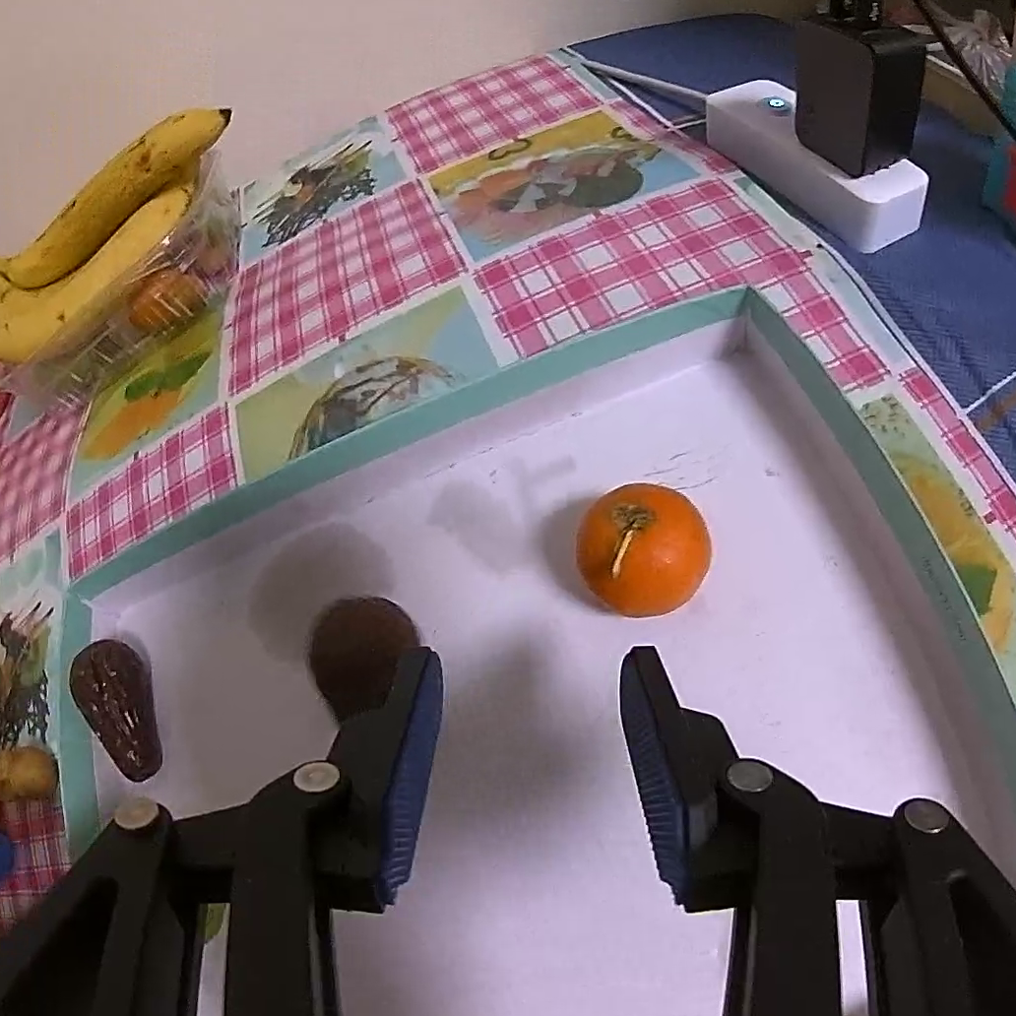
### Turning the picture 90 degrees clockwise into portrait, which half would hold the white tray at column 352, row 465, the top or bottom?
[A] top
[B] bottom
[A] top

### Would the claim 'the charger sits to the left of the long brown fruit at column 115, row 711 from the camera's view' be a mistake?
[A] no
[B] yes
[B] yes

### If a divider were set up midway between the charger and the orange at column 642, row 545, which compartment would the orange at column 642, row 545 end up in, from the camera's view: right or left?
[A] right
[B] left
[B] left

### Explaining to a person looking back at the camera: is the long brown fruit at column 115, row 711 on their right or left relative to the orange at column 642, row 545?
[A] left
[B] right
[B] right

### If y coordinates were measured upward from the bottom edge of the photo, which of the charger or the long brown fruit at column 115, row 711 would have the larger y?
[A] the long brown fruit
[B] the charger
[B] the charger

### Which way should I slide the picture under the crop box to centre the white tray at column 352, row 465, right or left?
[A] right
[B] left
[A] right

